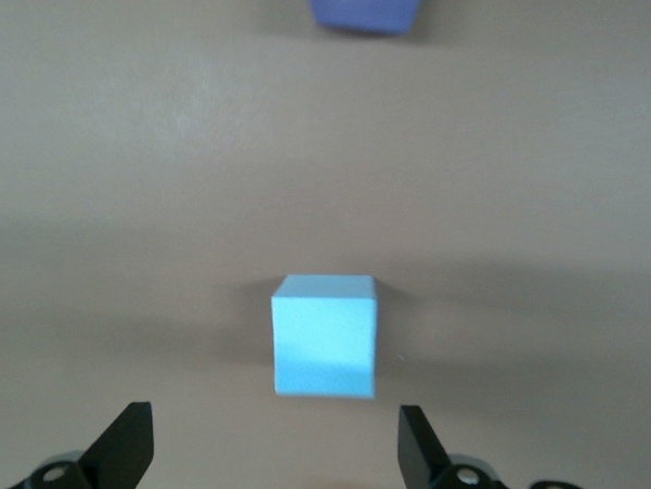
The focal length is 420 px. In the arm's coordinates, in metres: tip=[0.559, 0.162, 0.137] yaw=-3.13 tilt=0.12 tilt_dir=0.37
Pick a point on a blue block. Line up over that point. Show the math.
Blue block: pixel (324, 313)
Where the gripper would land: (301, 346)
Offset right in the picture ≈ 0.013 m
Offset up in the picture ≈ 0.019 m
Picture right, in the arm's axes = (cos(yaw), sin(yaw)) = (cos(-3.13), sin(-3.13)) = (-1.000, -0.012)
Picture up, in the arm's axes = (-sin(yaw), cos(yaw)) = (0.012, -1.000)
Move = offset right × picture right + offset up × picture up = 0.013 × (-1.000, -0.012) + 0.019 × (0.012, -1.000) = (-0.013, -0.019) m
Goal = tip + move = (0.559, 0.162) + (-0.013, -0.019) = (0.546, 0.143) m
Distance to move = √((-0.013)² + (-0.019)²) = 0.023 m
Already lined up (within 0.02 m)? 0.023 ≥ 0.02, so no
